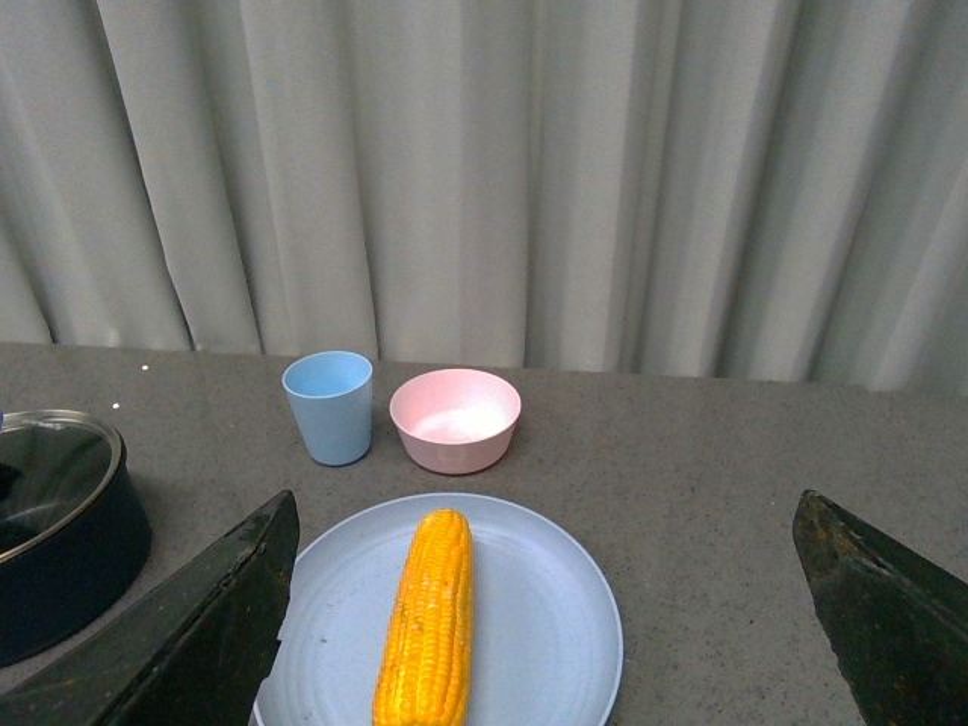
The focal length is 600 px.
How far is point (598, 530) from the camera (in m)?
0.483
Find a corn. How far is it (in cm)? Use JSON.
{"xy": [425, 672], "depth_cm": 32.1}
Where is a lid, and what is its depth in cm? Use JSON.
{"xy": [58, 454], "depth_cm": 48.0}
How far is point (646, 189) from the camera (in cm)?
63.0
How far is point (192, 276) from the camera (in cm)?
67.2
